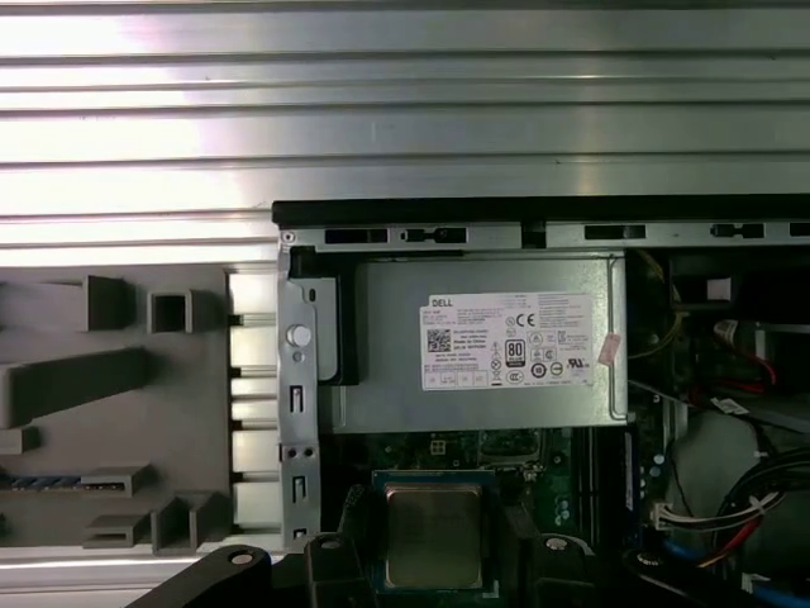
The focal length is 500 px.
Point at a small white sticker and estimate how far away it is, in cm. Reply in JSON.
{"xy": [485, 341], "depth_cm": 22.5}
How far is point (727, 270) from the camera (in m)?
0.232
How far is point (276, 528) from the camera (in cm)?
38.1
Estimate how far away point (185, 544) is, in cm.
34.1
